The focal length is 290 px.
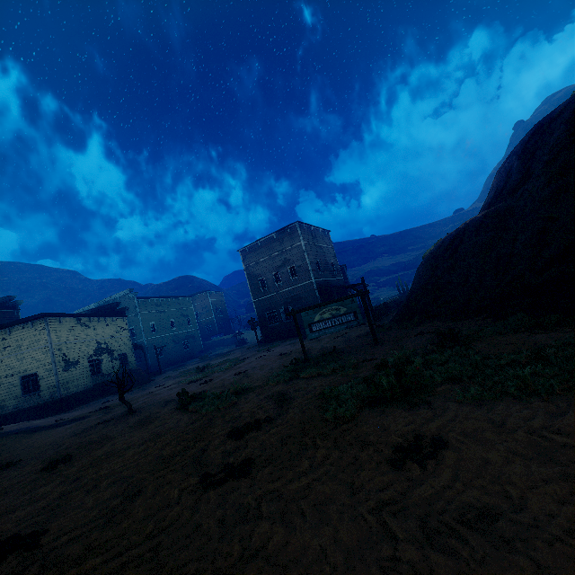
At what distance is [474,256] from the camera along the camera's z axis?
35.5 feet

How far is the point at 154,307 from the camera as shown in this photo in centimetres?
4556

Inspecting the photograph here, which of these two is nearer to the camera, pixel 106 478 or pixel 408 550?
pixel 408 550

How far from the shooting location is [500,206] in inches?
399

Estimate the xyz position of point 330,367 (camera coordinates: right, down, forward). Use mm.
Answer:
(1330, 2506, 8961)

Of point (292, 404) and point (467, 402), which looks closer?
point (467, 402)

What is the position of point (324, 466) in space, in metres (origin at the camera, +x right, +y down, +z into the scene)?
(0.47, 2.25, 3.61)

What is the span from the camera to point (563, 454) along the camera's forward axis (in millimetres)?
2697

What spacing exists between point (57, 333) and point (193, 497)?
2471cm

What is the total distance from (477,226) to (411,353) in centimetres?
650

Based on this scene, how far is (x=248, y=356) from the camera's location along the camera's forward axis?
22828 mm

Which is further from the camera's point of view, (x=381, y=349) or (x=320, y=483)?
(x=381, y=349)

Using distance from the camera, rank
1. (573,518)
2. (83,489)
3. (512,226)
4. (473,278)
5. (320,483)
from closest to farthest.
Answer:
(573,518) → (320,483) → (83,489) → (512,226) → (473,278)

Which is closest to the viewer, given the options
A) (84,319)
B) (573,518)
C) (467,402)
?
(573,518)

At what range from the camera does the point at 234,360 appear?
21.9 metres

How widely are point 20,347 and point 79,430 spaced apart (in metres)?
15.9

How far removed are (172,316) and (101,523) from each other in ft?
157

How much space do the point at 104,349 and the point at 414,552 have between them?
30.7 meters

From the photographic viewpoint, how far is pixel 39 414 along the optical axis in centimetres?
2091

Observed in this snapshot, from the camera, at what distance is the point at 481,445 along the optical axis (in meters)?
3.19

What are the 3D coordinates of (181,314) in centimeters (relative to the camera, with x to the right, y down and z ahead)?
(-1870, 466, 5050)

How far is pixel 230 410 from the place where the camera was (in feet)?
25.3

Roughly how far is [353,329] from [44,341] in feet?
73.6
